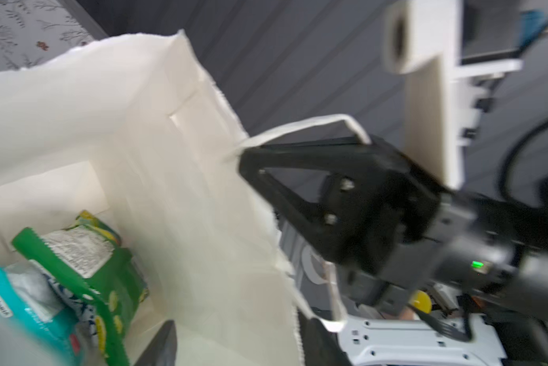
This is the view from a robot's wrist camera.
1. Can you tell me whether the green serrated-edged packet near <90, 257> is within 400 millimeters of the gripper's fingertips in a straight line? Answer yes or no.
Yes.
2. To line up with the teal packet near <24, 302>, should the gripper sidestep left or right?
Left.
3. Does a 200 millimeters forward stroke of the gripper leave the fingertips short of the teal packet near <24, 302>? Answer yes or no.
No.
